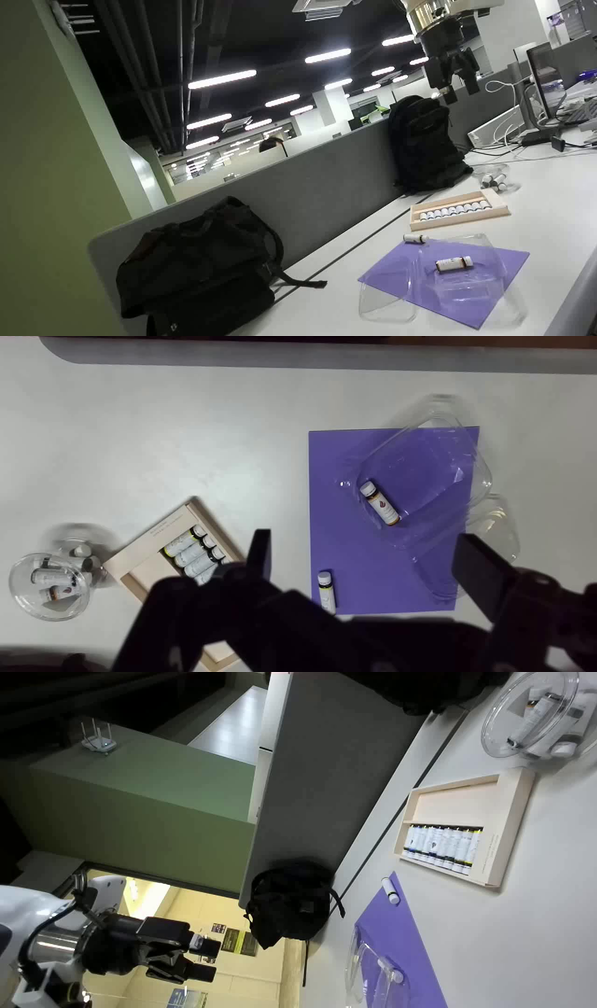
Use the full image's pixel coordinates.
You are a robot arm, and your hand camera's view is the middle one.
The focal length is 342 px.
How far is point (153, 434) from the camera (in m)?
0.52
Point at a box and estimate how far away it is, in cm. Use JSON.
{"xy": [161, 532], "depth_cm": 54.0}
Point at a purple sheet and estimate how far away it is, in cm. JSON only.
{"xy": [321, 532], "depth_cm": 57.1}
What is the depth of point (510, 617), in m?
0.09
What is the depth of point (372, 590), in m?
0.61
